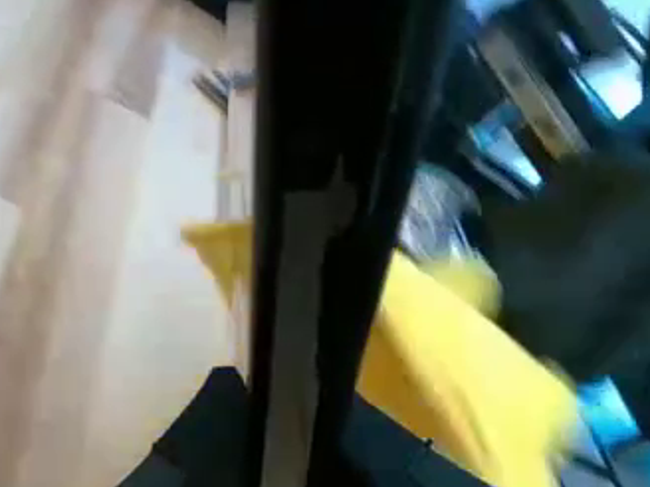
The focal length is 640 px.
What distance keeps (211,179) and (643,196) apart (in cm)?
22.7

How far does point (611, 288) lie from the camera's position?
20.5cm

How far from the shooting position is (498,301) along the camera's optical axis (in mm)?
213

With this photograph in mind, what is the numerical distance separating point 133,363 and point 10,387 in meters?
0.051

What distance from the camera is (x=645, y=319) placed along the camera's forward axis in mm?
208

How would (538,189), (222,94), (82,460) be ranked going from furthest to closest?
(222,94) → (538,189) → (82,460)

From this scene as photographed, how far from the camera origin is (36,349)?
208 millimetres

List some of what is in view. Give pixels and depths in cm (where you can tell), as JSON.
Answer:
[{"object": "cloth", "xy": [472, 377]}, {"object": "phone", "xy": [341, 228], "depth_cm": 5.9}]

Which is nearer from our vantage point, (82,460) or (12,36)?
(82,460)

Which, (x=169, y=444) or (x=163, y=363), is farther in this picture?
(x=163, y=363)

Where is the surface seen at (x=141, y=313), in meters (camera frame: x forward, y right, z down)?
(0.255, -0.075, 0.029)

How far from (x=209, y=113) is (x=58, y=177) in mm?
158

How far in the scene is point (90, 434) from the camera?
0.200 meters

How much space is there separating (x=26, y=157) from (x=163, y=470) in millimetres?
247

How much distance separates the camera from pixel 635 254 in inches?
8.06

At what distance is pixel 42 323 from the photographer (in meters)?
0.217

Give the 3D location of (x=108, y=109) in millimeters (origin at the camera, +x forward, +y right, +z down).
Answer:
(346, -120, -74)

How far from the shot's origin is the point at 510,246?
21.7cm
